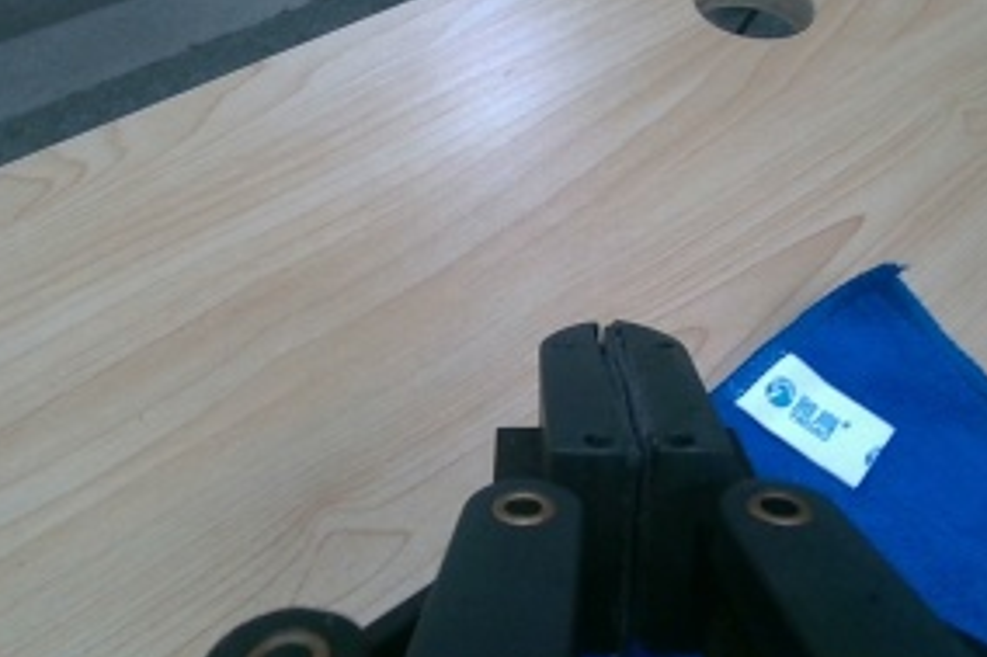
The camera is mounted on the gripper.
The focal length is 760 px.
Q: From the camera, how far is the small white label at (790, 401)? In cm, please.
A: 19.8 centimetres.
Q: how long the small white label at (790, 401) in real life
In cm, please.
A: 3.4 centimetres.
